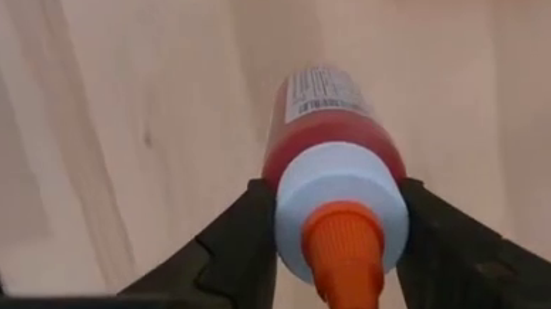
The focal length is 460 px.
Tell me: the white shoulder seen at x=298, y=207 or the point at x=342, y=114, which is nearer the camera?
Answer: the white shoulder seen at x=298, y=207
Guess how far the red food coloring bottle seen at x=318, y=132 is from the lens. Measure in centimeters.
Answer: approx. 10.3cm
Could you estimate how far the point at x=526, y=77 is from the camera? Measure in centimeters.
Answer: approx. 25.3cm
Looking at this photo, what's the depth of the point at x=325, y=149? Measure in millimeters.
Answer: approx. 97mm
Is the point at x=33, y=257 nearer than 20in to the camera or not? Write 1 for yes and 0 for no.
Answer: 1
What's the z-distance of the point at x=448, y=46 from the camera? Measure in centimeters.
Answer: approx. 25.1cm
